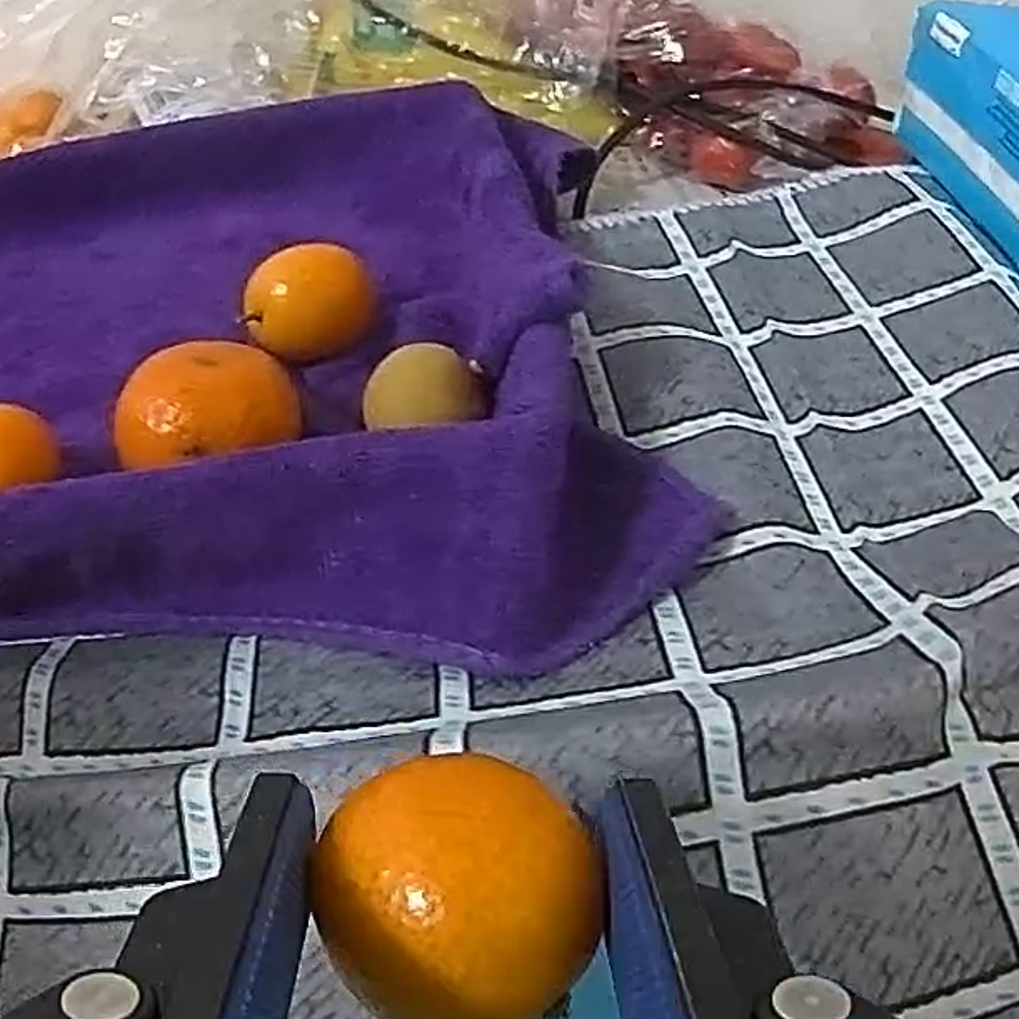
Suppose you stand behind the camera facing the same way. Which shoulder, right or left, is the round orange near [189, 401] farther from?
right
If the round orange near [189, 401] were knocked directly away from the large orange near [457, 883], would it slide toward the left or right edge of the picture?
left
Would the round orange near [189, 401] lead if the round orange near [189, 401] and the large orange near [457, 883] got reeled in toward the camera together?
no
